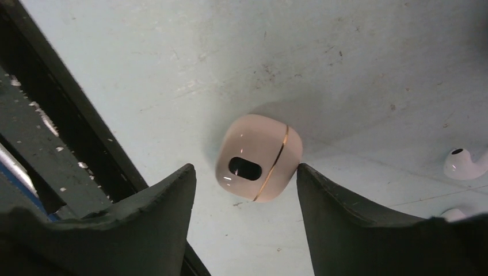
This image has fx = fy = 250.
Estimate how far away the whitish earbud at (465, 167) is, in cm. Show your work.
True span ~ 1.7 cm
Edges: (465, 149), (465, 179)
Span in pixels = 179 - 149 = 30 px
Distance from the camera = focal length * true span / span in pixels = 250 * 1.7 / 30 = 14.2 cm
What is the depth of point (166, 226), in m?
0.10
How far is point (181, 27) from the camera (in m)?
0.12
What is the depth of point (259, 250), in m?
0.21
